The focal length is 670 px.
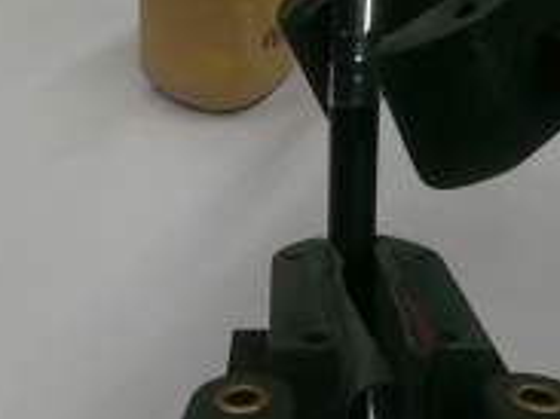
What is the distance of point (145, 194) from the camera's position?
286 millimetres

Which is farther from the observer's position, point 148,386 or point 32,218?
point 32,218

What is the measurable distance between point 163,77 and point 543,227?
0.184m

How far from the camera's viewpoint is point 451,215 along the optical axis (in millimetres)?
281

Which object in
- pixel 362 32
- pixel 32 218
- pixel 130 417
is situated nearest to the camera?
pixel 362 32

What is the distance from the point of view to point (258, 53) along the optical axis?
12.30 inches

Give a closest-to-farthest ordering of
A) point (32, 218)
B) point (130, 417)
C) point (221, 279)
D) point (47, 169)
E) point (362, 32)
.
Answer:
1. point (362, 32)
2. point (130, 417)
3. point (221, 279)
4. point (32, 218)
5. point (47, 169)

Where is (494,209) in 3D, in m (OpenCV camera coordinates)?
(0.092, 0.000, 0.284)

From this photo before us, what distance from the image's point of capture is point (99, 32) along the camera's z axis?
385 millimetres

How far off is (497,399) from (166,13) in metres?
0.265

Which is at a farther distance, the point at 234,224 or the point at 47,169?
the point at 47,169

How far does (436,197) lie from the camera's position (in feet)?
0.948

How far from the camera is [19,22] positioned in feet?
1.280

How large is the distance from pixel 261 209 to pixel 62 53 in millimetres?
162

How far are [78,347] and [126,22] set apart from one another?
0.742 ft

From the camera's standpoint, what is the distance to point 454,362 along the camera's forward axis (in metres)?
0.076

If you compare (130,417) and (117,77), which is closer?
(130,417)

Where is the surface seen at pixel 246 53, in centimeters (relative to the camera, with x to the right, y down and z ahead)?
(-1.5, -7.0, 30.9)

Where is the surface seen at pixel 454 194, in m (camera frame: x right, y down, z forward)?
(0.076, -0.006, 0.291)

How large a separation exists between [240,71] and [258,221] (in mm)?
78

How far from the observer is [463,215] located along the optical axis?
0.281 meters

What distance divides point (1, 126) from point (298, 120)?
5.53 inches

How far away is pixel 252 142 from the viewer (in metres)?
0.314
